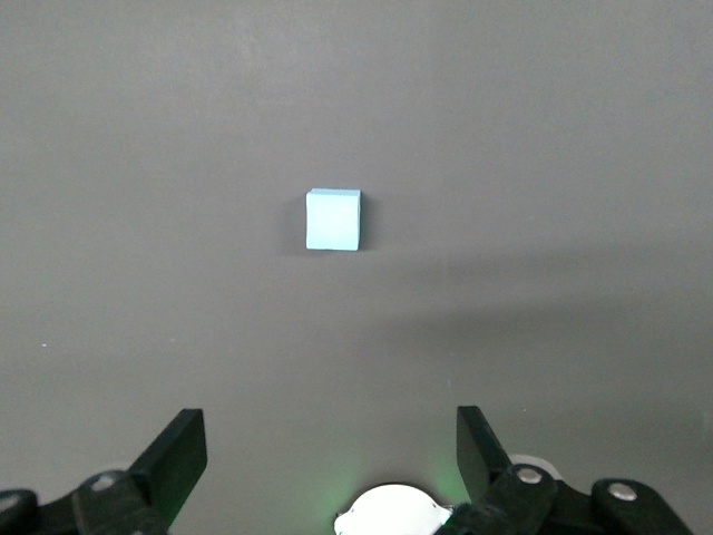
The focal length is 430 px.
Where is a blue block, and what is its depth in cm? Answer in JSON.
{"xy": [332, 208], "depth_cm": 48.2}
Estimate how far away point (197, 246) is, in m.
0.56
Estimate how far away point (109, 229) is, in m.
0.56
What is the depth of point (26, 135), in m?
0.53
